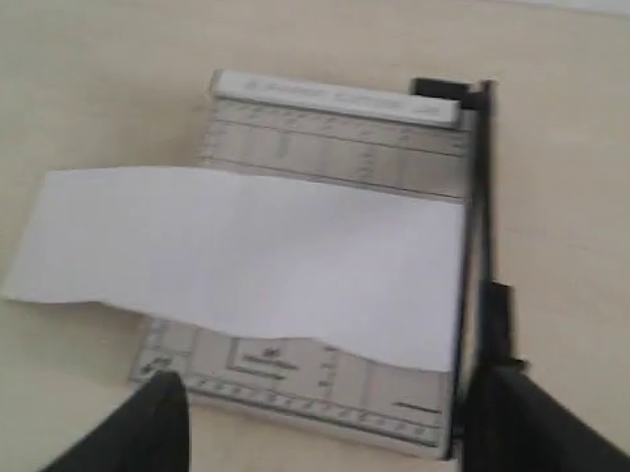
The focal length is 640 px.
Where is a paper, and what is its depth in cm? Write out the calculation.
Location: (240, 256)
Opposite edges: (30, 222), (457, 289)
Size in the image = sqrt((457 - 30)**2 + (289 - 222)**2) = 432 px
Actual size ~ 29.1 cm
Depth = focal length * actual size / size in the image = 640 * 29.1 / 432 = 43.1 cm
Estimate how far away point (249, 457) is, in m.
0.38
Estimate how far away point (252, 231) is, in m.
0.40
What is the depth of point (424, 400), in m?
0.35
